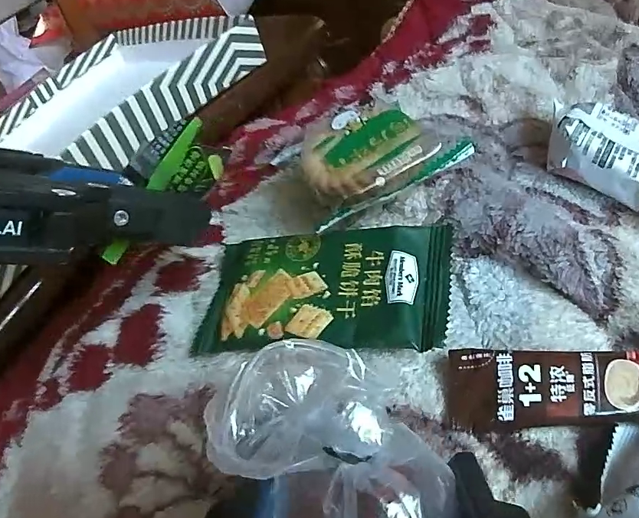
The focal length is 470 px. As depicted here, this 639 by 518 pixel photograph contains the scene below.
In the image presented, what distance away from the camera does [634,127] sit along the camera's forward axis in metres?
0.19

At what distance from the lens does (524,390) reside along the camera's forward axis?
0.423ft

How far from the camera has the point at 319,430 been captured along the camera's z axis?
10.1 centimetres

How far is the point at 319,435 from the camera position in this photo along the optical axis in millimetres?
100

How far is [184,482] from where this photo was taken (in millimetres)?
142

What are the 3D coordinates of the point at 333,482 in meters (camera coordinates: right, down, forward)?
(0.003, 0.048, 0.094)

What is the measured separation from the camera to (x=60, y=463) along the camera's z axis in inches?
6.37

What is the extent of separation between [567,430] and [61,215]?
0.16m

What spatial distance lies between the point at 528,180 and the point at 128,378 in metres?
0.19

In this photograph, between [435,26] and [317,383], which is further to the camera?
[435,26]

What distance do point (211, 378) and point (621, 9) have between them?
0.40 m

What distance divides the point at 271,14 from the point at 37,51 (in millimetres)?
1443

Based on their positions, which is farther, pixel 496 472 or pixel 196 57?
pixel 196 57

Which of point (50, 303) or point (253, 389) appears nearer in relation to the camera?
point (253, 389)

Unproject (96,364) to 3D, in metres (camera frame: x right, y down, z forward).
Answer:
(-0.101, 0.044, 0.192)

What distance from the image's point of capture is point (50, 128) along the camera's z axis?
0.38 meters

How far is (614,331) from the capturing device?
0.14 meters

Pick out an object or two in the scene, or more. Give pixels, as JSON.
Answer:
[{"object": "clear plastic bag", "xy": [325, 441]}]
